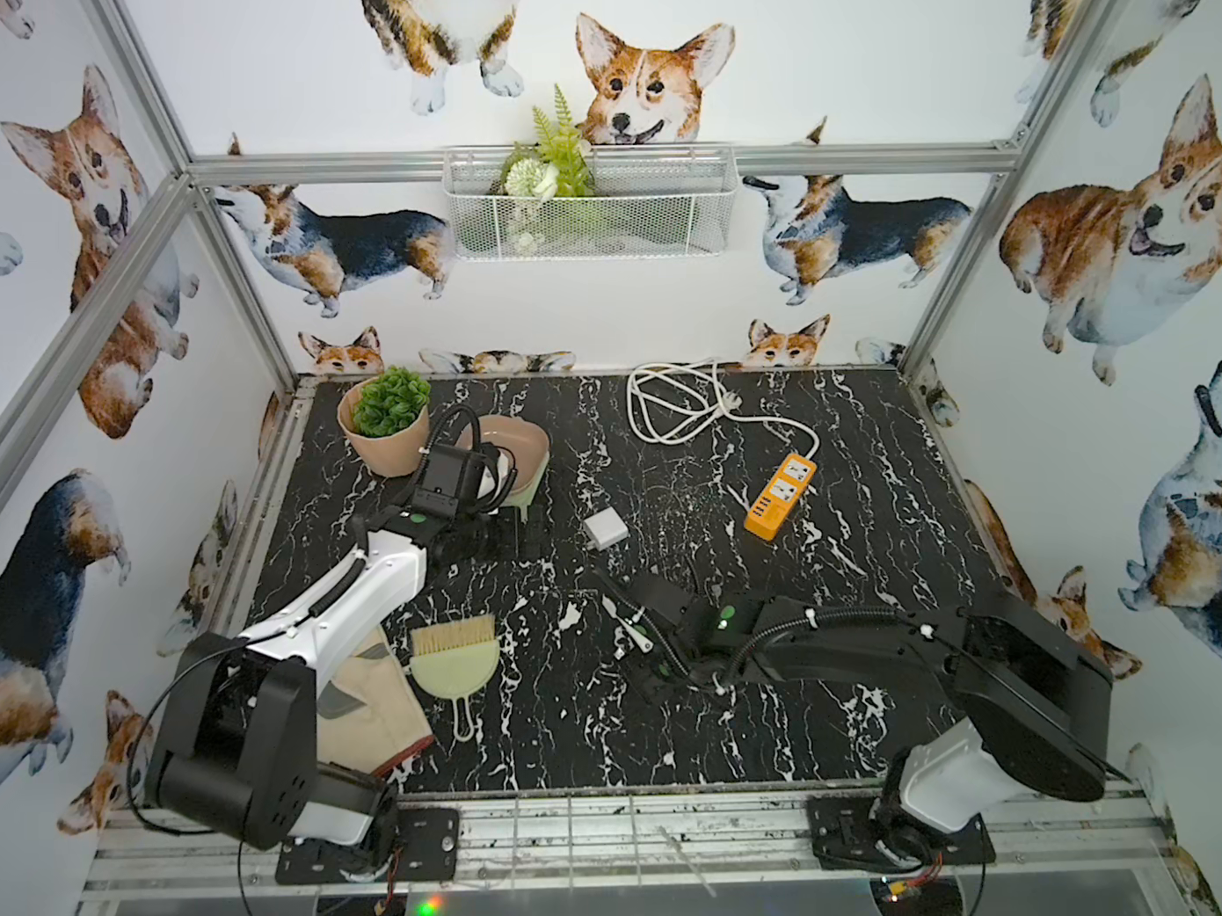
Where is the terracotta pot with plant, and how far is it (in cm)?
(385, 418), 102.1 cm
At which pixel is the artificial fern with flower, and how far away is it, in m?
(549, 173), 0.832 m
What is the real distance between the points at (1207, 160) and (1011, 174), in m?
0.268
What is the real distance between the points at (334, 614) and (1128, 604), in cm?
92.0
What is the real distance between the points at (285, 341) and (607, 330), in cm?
59.3
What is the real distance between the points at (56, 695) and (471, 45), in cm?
89.0
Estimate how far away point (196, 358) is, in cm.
94.2
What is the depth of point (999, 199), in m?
0.988
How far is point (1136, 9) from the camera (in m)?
0.776
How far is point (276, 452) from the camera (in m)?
1.177
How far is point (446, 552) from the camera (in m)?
0.652
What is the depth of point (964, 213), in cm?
104.3
